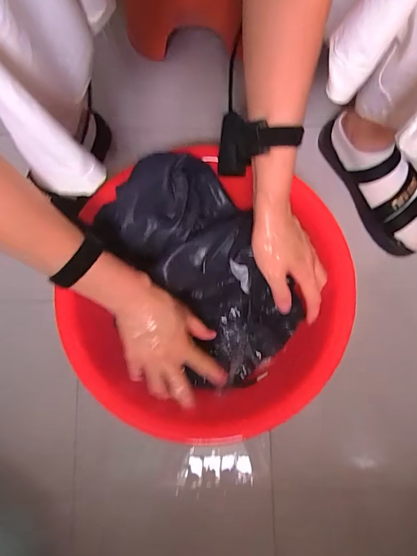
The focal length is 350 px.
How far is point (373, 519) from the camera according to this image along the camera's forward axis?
1.822ft

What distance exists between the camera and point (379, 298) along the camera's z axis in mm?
629

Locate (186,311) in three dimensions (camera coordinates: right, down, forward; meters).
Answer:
(-0.028, 0.044, 0.457)

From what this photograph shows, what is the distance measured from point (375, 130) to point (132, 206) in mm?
334

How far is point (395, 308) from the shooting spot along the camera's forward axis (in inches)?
23.88

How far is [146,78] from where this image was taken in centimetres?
67.1

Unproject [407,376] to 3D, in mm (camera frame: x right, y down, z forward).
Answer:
(334, 165, 575)

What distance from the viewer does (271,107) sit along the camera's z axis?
36.0cm

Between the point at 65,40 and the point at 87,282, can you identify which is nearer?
the point at 65,40

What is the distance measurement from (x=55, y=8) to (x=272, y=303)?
41.4 centimetres

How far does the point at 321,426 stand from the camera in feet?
2.161

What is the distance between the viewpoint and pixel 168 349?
1.407 ft

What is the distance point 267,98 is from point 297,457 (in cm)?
62.0

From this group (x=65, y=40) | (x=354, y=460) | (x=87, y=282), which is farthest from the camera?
(x=354, y=460)

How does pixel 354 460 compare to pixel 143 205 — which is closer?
pixel 143 205

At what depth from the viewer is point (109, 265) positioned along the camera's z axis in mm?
385

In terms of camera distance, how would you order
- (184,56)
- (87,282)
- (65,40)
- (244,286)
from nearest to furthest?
(65,40), (87,282), (244,286), (184,56)

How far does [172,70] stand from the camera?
0.674 m

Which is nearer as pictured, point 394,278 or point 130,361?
point 130,361

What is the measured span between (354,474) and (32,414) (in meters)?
0.571

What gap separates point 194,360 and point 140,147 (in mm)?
430

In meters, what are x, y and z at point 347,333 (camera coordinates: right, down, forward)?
(0.177, 0.071, 0.437)

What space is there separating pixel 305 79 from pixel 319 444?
605 mm
